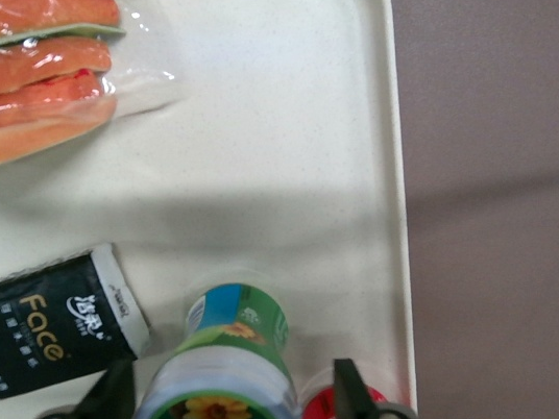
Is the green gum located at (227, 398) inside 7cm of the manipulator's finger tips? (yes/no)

yes

